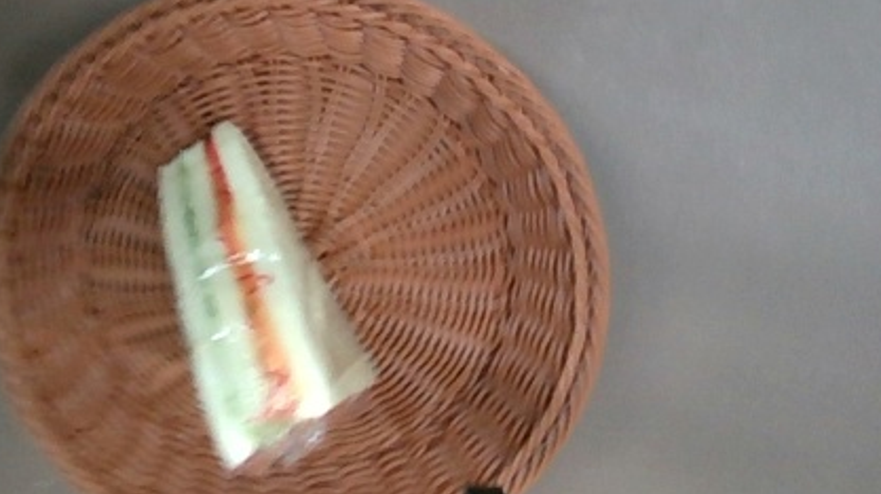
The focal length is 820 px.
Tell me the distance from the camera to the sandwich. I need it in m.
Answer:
0.334m
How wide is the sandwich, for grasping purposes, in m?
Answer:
0.065m
